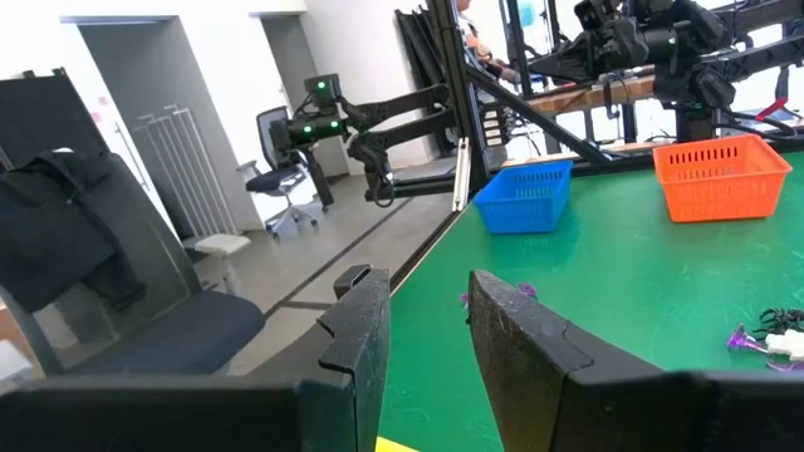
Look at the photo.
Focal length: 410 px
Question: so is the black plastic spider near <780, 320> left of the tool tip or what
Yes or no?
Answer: No

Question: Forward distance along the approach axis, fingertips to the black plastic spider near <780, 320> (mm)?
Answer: Measured along the approach axis, the fingertips are short of the black plastic spider near <780, 320> by 151 millimetres.

